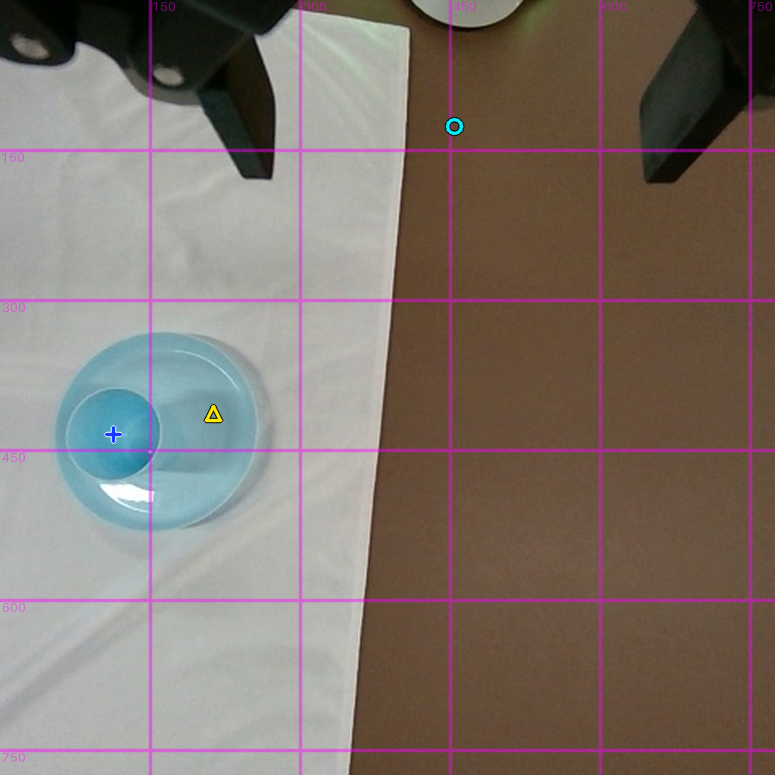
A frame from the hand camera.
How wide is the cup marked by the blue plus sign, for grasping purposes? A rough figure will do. 7 centimeters, roughly.
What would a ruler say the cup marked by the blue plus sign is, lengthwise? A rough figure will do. Roughly 14 centimeters at its longest.
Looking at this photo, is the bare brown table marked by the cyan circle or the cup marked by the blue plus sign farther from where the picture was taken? The bare brown table.
